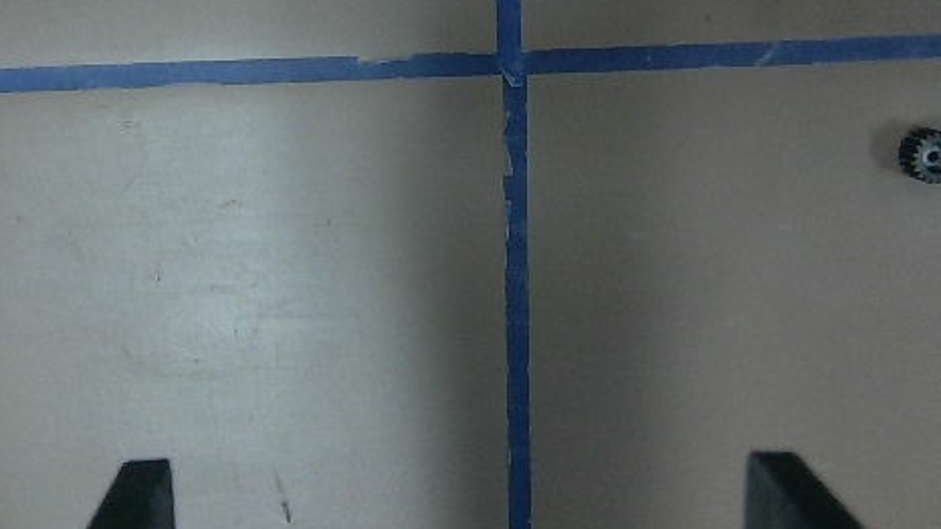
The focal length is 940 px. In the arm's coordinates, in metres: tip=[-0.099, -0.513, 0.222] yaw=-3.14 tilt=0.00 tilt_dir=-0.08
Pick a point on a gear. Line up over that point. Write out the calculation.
Gear: pixel (929, 150)
Spot straight below the gripper: (417, 212)
Gap right in the picture ≈ 0.210 m
Gap up in the picture ≈ 0.023 m
Picture right, in the arm's axes = (cos(yaw), sin(yaw)) = (cos(-3.14), sin(-3.14)) = (-1.000, -0.002)
Picture up, in the arm's axes = (-sin(yaw), cos(yaw)) = (0.002, -1.000)
Move = gap right * picture right + gap up * picture up = 0.210 * (-1.000, -0.002) + 0.023 * (0.002, -1.000) = (-0.210, -0.023) m
Goal = tip + move = (-0.099, -0.513) + (-0.210, -0.023) = (-0.309, -0.536) m
Distance to move = sqrt((-0.210)^2 + (-0.023)^2) = 0.211 m
Lined up to begin with (within 0.02 m)? 0.211 >= 0.02, so no
